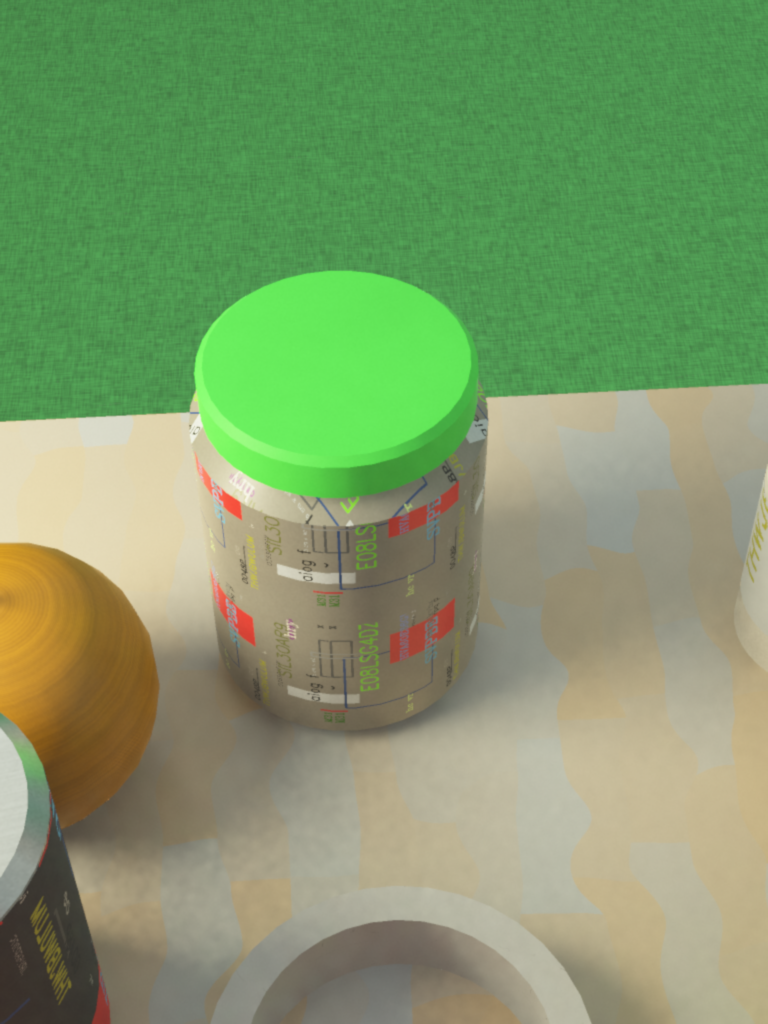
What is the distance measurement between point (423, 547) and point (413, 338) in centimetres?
5.5

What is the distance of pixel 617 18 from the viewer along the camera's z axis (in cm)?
235.9

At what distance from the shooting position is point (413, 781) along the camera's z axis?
0.496 m

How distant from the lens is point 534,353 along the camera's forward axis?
1917 millimetres

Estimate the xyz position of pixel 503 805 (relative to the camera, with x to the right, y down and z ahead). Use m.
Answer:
(0.034, 0.084, 0.491)

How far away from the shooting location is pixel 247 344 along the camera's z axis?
44.9cm

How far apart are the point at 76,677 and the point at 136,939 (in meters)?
0.077

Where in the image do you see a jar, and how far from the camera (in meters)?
[341,496], 0.430 meters

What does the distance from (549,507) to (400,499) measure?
14.0 centimetres

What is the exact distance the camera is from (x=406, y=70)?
2.282 m

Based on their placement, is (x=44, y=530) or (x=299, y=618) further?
(x=44, y=530)

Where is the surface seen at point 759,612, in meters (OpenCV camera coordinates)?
(0.111, 0.030, 0.510)

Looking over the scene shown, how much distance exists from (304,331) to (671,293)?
5.192ft

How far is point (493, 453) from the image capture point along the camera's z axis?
22.94 inches

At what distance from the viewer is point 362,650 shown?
0.473 metres

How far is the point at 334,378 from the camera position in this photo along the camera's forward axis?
0.440 meters

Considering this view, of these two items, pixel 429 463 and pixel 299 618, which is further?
pixel 299 618

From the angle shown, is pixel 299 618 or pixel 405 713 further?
pixel 405 713
